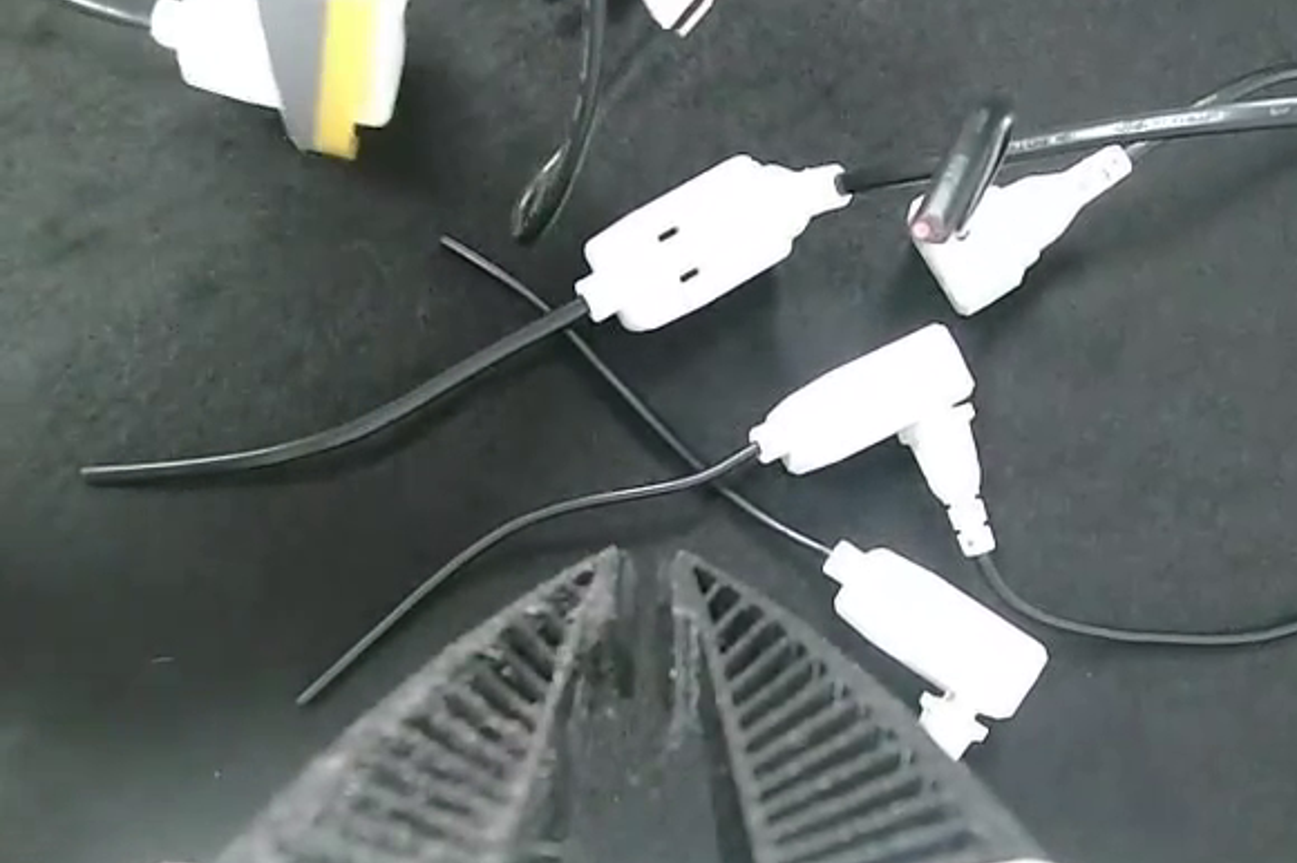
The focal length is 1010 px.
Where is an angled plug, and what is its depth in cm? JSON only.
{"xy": [868, 396], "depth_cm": 26.2}
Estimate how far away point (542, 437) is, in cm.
27.1
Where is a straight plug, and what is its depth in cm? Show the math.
Position in the image: (938, 631)
Endpoints: (839, 544), (1012, 716)
Size in the image = √((1012 − 839)² + (716 − 544)²) = 244 px
Actual size ≈ 5.9 cm
Distance = focal length × actual size / size in the image = 1010 × 5.9 / 244 = 24.4 cm
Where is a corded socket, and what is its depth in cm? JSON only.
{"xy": [709, 242], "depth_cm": 26.1}
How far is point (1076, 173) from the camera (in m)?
0.285
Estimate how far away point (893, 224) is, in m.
0.298
